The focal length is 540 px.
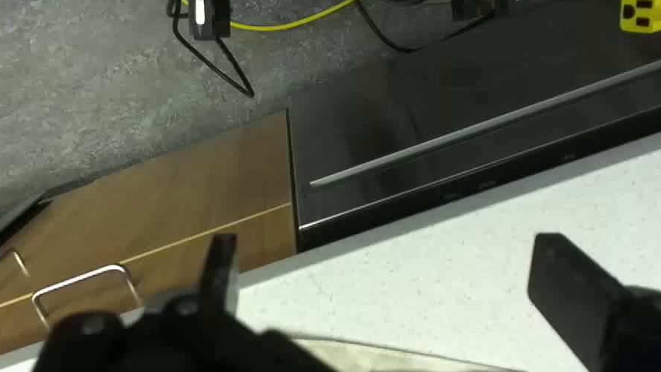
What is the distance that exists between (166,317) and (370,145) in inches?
20.99

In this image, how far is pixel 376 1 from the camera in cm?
118.1

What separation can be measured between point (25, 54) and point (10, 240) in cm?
47.7

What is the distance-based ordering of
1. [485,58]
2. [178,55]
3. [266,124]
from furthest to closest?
[178,55] → [266,124] → [485,58]

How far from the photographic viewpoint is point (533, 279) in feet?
0.542

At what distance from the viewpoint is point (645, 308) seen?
121mm

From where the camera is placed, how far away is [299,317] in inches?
17.01

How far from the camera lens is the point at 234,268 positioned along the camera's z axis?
13.8 cm

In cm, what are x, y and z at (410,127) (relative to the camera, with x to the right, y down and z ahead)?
(9.1, -6.8, 64.1)

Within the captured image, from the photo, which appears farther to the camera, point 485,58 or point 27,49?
point 27,49

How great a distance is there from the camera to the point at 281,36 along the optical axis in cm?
118.8

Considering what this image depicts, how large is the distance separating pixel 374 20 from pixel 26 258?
834mm

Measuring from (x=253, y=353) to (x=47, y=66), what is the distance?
4.200ft

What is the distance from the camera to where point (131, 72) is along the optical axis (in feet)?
3.894

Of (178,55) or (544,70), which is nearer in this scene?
(544,70)

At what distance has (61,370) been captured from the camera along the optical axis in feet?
0.301

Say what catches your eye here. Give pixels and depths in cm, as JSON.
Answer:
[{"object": "cloth", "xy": [385, 359], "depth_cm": 45.2}]

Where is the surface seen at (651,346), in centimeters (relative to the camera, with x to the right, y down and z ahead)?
(5.5, 2.8, 10.1)
